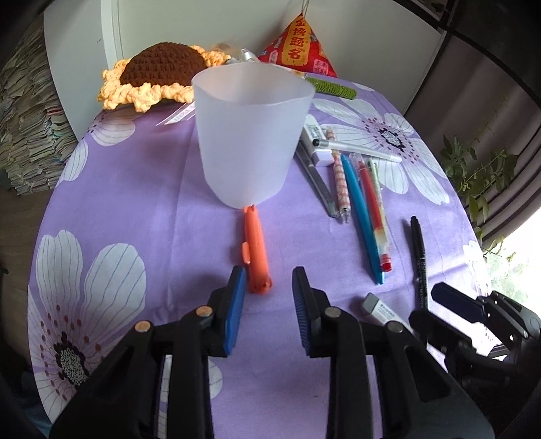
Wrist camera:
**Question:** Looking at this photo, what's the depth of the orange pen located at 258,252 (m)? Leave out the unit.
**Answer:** 0.140

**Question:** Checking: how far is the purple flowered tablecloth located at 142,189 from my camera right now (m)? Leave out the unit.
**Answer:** 0.162

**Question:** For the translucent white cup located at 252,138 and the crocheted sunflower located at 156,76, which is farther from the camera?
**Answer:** crocheted sunflower

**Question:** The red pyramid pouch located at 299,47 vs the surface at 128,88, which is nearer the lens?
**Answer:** surface at 128,88

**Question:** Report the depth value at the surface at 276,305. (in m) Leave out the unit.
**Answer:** 0.134

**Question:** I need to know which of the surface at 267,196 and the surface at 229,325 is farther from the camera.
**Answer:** surface at 267,196

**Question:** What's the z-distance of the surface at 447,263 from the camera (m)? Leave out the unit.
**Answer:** 0.173

